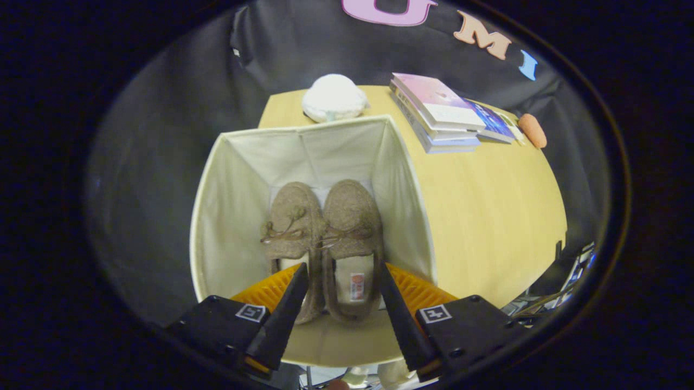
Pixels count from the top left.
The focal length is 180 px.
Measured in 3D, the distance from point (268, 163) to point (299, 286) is 187mm.
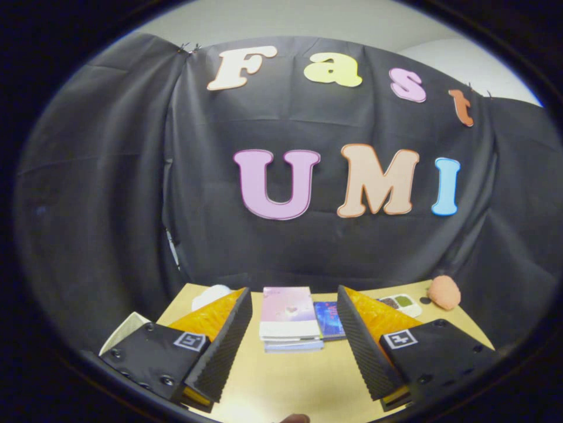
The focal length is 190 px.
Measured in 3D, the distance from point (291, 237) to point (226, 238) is 279mm.
